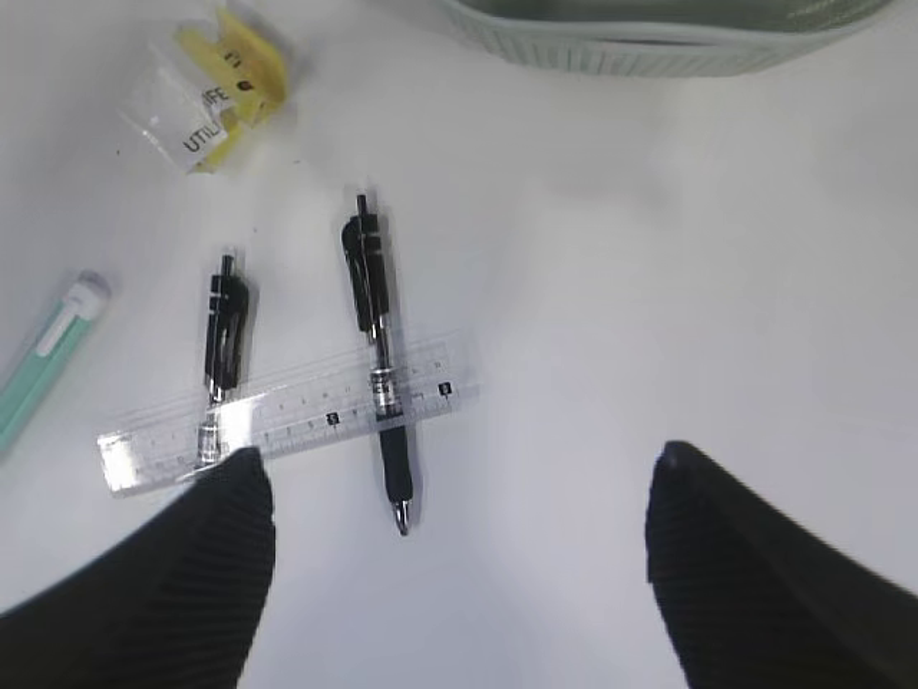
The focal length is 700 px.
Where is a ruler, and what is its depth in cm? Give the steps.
Location: (297, 409)
Opposite edges: (102, 460), (466, 367)
Span in the image = sqrt((466 - 102)**2 + (460 - 367)**2) = 376 px
Actual span ~ 16.5 cm
Depth = focal length * actual span / span in the image = 700 * 16.5 / 376 = 30.7 cm
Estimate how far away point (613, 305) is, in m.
0.292
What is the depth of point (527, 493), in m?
0.302
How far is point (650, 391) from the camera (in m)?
0.292
